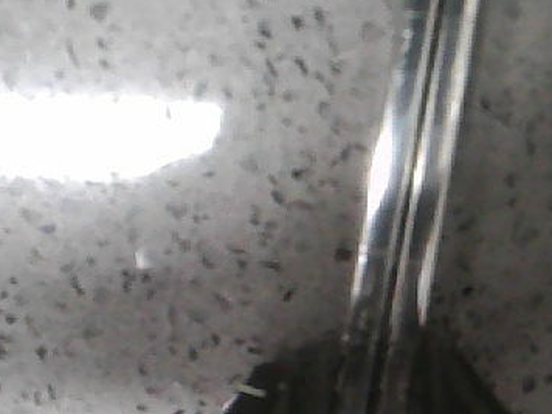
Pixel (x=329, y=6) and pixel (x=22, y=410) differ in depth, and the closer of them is pixel (x=329, y=6).
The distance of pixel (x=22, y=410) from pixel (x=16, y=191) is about 0.036 m.
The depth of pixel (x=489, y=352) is 0.121 m.
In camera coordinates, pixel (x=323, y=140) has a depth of 0.111 m.
